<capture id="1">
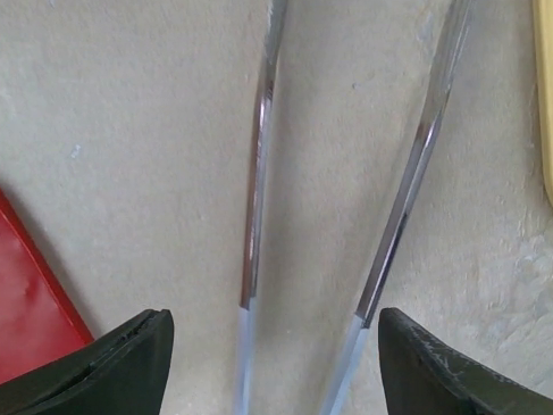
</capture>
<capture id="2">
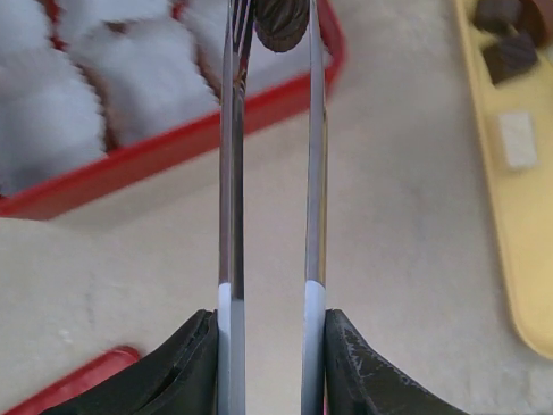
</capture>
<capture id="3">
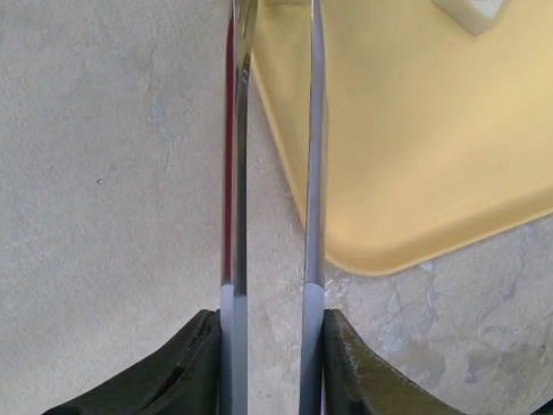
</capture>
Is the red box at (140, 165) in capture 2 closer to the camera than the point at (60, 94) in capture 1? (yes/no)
no

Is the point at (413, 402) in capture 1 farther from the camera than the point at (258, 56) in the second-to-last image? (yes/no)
no

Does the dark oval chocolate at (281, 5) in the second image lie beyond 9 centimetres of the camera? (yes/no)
yes

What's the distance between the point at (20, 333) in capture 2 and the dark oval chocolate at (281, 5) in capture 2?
roughly 24.4 centimetres

